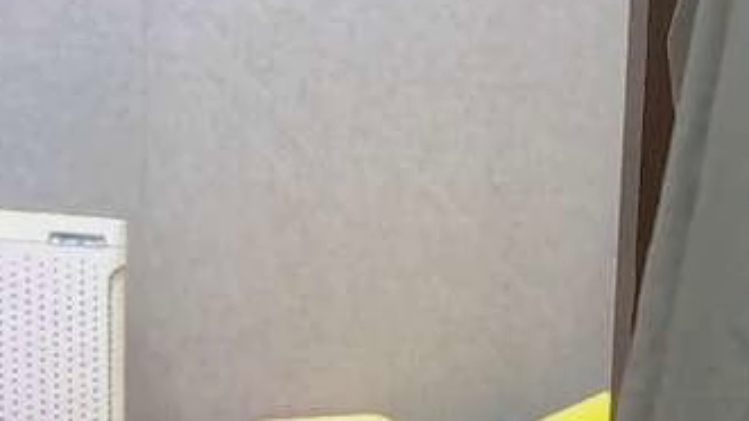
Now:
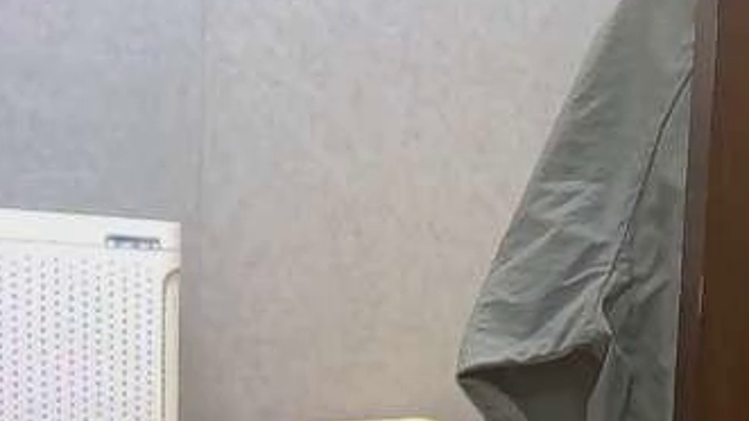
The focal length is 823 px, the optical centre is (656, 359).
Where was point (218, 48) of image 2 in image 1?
[161, 46]
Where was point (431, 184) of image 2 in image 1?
[379, 182]
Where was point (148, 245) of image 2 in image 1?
[93, 242]
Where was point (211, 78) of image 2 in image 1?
[154, 75]
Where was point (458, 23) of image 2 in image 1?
[405, 22]
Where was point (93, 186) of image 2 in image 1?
[34, 184]
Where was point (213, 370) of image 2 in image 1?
[160, 367]
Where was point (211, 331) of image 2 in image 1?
[158, 329]
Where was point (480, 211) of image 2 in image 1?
[430, 209]
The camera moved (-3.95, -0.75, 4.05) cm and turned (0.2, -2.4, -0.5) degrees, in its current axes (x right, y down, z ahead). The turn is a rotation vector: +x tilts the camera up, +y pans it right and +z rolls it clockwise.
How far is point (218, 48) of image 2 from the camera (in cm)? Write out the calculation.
Same point in image 1: (161, 46)
Lens distortion: small
Corrected for the turn = (161, 46) rotated by (-0.2, 2.4, 0.5) degrees = (210, 53)
Shift in x = 210 - 218 = -8 px, too small to triangulate
Estimated depth ~ 153.8 cm
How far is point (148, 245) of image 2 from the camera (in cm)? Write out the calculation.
Same point in image 1: (93, 242)
Lens distortion: small
Corrected for the turn = (93, 242) rotated by (-0.2, 2.4, 0.5) degrees = (143, 243)
Shift in x = 143 - 148 = -5 px, too small to triangulate
Estimated depth ~ 132.0 cm
